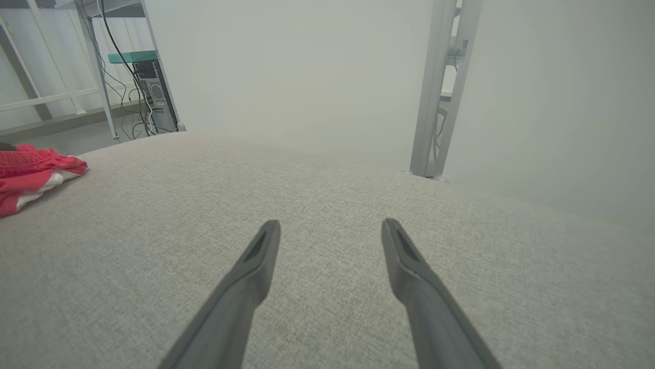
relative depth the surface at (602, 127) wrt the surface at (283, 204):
15 centimetres
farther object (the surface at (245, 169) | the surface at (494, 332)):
the surface at (245, 169)
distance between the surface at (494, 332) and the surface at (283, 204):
17 centimetres
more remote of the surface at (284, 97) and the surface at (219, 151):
the surface at (284, 97)
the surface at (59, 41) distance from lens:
159 centimetres
